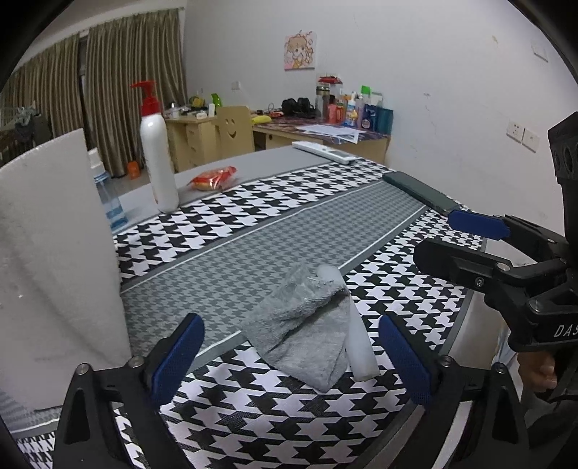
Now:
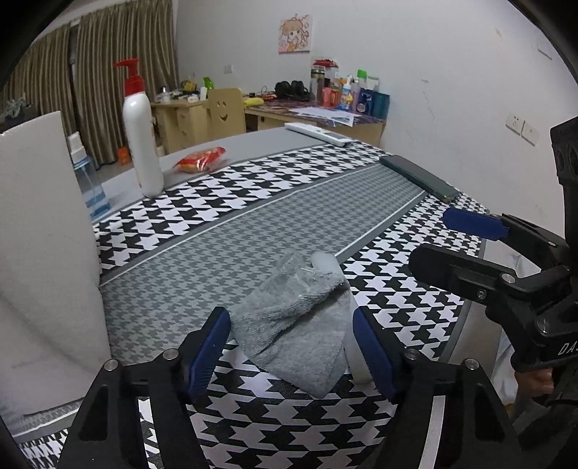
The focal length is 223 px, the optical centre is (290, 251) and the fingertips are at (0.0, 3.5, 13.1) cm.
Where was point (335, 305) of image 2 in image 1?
[336, 309]
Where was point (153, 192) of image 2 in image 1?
[169, 208]
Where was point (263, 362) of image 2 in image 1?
[273, 359]
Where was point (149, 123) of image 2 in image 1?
[165, 144]
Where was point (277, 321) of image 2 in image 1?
[286, 321]
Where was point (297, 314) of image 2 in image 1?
[303, 316]
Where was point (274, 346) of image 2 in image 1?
[283, 345]
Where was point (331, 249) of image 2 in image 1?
[335, 263]
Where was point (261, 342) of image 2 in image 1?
[272, 341]
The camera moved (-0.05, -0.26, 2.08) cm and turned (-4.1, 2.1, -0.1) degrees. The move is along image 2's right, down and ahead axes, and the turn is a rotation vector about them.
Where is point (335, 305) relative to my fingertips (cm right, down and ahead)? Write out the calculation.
Match in image 1: (336, 309)
Lens distortion: too large to triangulate
Estimated depth ~ 12.4 cm
Right of the camera = (x - centre x) * depth / focal length = (335 - 290) * 12.4 / 223 = 2.5 cm
Down from the camera = (y - centre y) * depth / focal length = (305 - 251) * 12.4 / 223 = 3.0 cm
Offset = (right, down, depth) - fingertips = (2.5, 3.0, 12.4) - (0.0, 3.5, 13.1) = (2.5, -0.5, -0.7) cm
Would the fingertips close on that exact spot? maybe
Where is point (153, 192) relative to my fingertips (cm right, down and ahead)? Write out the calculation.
Match in image 1: (169, 208)
Lens distortion: too large to triangulate
Estimated depth ~ 25.2 cm
Right of the camera ~ -18.5 cm
Down from the camera ~ -7.9 cm
Offset = (right, down, depth) - fingertips = (-18.5, -7.9, 25.2) - (0.0, 3.5, 13.1) = (-18.5, -11.4, 12.1) cm
Would the fingertips close on that exact spot? no
